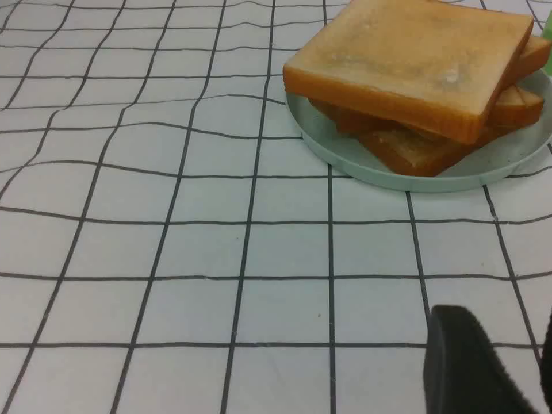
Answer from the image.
Q1. how far apart point (456,134) and point (272,308)
(in inches) Digits only.
A1. 5.4

Q2. Distance to point (41,65) exceeds distance to point (272,308) by how much, in inches? Digits only.
A2. 6.8

Q3. Let me check the distance from point (39,311) to point (41,65). (in inches) Digits only.
A3. 9.6

